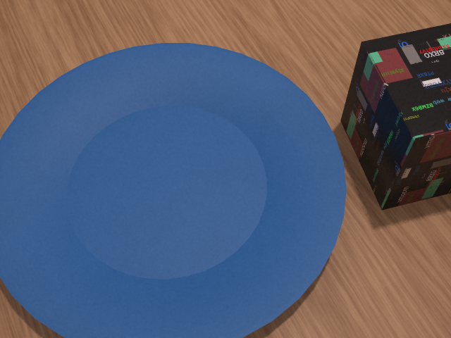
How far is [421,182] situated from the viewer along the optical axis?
0.328 metres

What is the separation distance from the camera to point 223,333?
0.294 m

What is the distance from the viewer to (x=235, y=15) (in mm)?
437

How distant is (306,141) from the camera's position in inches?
14.15

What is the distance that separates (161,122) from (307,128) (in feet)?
0.314

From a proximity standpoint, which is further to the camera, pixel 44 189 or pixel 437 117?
pixel 44 189

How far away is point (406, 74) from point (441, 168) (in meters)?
0.057

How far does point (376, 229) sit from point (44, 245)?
0.631ft

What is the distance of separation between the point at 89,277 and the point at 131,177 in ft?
0.229

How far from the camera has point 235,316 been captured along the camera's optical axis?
300mm

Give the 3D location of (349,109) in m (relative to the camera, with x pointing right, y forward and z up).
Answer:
(0.078, 0.362, 0.037)

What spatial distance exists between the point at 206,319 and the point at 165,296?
27 millimetres

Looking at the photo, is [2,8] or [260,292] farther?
[2,8]

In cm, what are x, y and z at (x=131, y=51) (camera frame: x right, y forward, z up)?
(-6.5, 39.7, 8.1)

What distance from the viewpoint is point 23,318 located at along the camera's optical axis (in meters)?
0.315

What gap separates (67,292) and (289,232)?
0.127m

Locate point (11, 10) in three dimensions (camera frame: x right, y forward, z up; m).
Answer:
(-0.164, 0.443, 0.122)

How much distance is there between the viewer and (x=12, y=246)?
1.057 feet

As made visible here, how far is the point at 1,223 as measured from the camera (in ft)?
1.080

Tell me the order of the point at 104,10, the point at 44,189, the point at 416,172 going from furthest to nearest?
the point at 104,10
the point at 44,189
the point at 416,172

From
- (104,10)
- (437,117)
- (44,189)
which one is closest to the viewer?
(437,117)

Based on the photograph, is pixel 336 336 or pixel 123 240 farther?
pixel 123 240

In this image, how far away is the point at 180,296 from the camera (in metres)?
0.311
